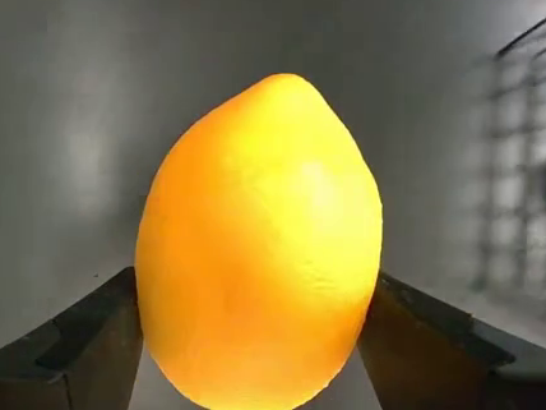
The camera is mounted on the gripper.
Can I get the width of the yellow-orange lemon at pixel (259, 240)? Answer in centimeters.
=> Around 5.1cm.
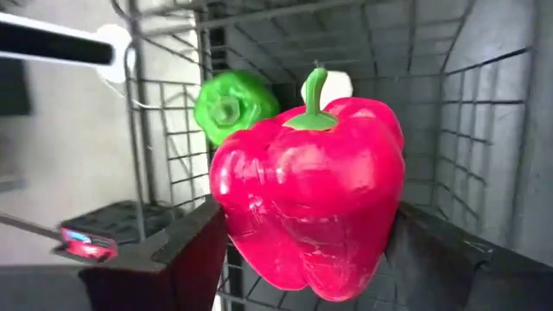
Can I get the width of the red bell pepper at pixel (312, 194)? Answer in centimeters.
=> Around 6.2cm.
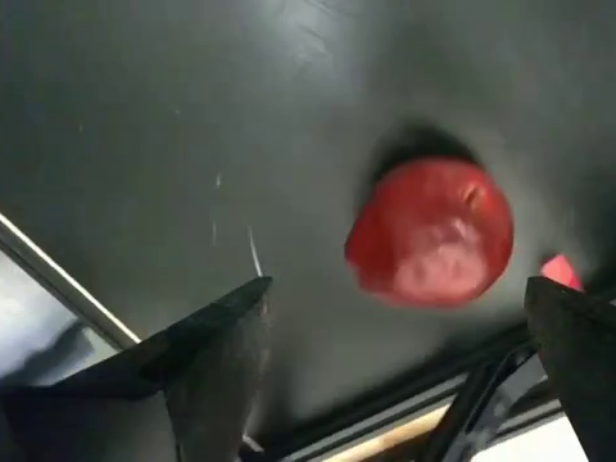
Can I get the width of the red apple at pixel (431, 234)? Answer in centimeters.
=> Around 8.1cm.
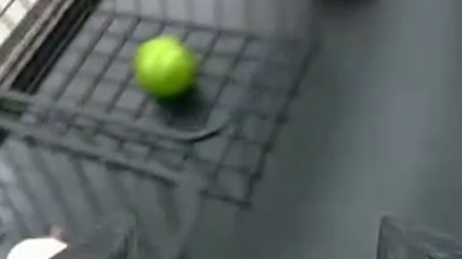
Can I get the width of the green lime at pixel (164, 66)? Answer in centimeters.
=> Around 4.6cm.
